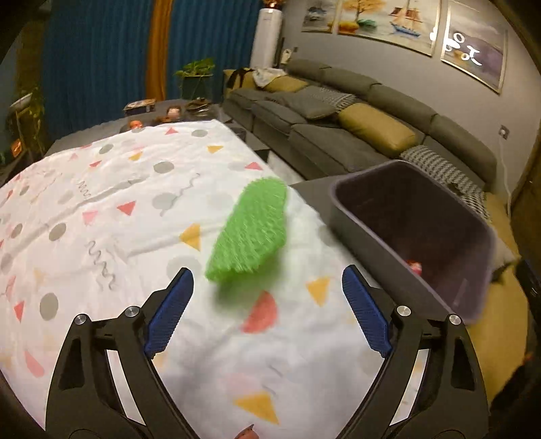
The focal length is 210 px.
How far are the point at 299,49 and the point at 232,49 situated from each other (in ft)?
3.302

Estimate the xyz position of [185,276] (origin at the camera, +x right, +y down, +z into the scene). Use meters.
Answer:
(-0.042, 0.031, 0.096)

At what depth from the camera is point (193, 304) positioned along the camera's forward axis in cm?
14.5

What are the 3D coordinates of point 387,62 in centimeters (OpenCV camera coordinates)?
(116.9, -149.4, 133.8)

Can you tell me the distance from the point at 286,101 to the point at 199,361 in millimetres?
1919

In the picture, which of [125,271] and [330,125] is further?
[330,125]

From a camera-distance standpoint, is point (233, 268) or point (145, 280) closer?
point (233, 268)

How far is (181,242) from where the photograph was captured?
0.186 meters

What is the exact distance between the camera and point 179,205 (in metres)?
0.223

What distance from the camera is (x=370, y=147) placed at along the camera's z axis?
1357mm

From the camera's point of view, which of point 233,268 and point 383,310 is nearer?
point 383,310

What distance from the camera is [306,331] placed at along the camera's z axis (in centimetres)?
14.4

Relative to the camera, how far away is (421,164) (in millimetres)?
1038

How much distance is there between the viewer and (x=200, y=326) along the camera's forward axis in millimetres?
133

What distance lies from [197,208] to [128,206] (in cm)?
8.9

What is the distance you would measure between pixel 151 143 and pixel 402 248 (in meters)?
0.538

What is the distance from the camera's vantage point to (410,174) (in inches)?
11.86

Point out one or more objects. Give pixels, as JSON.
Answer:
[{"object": "green foam net", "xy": [249, 230]}]
